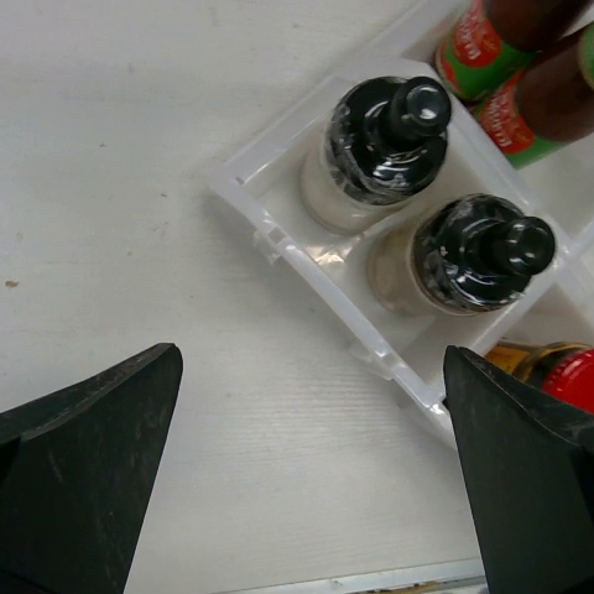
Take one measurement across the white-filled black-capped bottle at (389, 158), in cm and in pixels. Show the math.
Actual size ≈ 5.5 cm
Edges: (328, 123), (430, 182)
Size in the image = √((430 - 328)² + (182 - 123)²) = 118 px
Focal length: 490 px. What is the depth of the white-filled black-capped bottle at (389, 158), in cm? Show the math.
Distance = focal length × actual size / size in the image = 490 × 5.5 / 118 = 22.8 cm
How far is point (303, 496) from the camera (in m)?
0.333
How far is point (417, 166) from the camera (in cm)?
22.3
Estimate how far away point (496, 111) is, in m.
0.289
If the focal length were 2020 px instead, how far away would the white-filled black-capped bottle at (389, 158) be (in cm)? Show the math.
Distance = focal length × actual size / size in the image = 2020 × 5.5 / 118 = 94.2 cm
